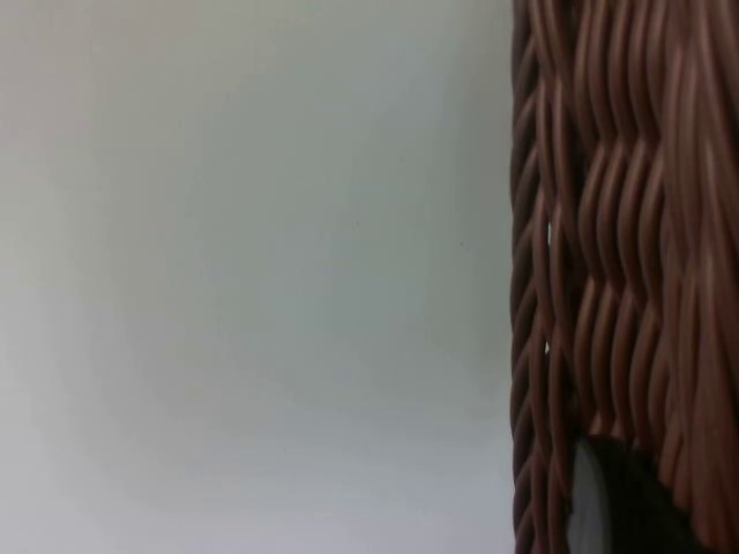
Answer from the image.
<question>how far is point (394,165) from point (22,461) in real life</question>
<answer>Approximately 21.5 cm.</answer>
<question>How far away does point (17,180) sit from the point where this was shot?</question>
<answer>The camera is 28.9 cm from point (17,180).</answer>
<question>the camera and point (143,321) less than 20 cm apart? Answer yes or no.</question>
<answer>No.</answer>
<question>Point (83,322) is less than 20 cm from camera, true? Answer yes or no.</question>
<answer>No.</answer>
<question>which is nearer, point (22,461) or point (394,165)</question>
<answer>Point (22,461) is nearer.</answer>
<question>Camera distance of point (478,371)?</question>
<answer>That's 38.2 cm.</answer>
